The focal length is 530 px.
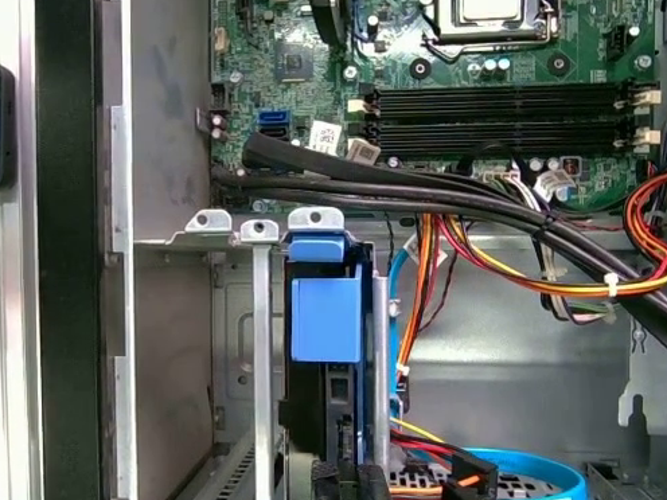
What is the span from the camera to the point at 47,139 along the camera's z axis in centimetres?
15.6

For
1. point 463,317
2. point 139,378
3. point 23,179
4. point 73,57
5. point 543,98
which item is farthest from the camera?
point 23,179

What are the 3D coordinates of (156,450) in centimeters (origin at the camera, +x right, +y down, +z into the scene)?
(-7.6, 8.6, 22.1)

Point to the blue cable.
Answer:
[545,479]

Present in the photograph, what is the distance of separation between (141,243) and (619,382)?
0.279m

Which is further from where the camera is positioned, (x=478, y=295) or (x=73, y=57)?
(x=478, y=295)

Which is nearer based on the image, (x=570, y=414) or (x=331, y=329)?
(x=331, y=329)

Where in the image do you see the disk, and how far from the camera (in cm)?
(319, 406), 16.8 cm

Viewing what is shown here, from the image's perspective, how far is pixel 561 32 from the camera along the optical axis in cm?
30.1

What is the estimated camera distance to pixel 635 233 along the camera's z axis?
0.254 metres

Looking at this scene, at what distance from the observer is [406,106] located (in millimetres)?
300

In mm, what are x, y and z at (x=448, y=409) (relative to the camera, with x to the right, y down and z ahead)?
(69, 96, 316)

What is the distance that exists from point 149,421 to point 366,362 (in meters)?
0.105

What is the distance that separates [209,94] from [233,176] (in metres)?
0.070

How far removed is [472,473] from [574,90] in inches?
8.61

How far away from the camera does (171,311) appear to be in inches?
10.13

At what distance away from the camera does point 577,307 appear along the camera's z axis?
0.892 feet

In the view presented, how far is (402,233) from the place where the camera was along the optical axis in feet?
1.005

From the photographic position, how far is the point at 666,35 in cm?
30.3
